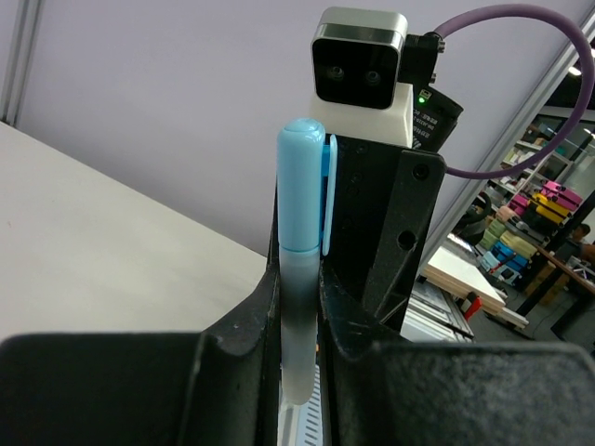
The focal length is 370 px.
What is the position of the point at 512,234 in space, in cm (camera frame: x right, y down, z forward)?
(273.9, 12.9, 472.8)

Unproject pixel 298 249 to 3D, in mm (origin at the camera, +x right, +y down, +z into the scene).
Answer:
(-1, 8, 122)

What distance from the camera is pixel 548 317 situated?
413.3 cm

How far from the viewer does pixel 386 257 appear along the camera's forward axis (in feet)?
0.558

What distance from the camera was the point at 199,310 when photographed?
0.595 meters

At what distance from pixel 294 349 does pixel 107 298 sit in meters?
0.476

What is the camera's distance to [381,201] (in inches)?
7.31

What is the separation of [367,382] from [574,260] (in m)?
4.400

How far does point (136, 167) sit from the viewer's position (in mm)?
872

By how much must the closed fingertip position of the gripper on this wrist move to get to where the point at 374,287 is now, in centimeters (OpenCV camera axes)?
(3.4, 1.0, 1.9)

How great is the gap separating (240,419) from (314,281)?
7.3 cm

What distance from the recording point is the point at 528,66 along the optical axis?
717mm

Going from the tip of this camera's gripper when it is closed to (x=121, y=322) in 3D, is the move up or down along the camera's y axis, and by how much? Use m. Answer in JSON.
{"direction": "down", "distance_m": 0.116}

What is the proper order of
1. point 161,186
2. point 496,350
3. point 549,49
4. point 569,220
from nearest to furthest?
point 496,350 < point 549,49 < point 161,186 < point 569,220

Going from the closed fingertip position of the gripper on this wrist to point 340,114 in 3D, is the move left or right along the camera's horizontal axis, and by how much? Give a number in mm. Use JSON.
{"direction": "right", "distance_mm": 21}

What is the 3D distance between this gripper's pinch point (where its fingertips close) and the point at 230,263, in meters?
0.629

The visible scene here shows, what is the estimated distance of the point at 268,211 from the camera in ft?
2.903

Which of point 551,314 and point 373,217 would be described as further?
point 551,314

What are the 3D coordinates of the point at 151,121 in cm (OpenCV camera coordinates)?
(-34.7, -23.7, 82.9)

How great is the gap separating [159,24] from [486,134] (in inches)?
28.59

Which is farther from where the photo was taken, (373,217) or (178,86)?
(178,86)

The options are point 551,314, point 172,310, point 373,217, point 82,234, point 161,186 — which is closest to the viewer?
point 373,217

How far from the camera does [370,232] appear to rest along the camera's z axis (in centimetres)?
19.1

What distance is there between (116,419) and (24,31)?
40.49 inches

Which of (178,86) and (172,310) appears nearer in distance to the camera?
(172,310)

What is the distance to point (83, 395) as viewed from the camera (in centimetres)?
3.1

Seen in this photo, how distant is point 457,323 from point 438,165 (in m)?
1.022
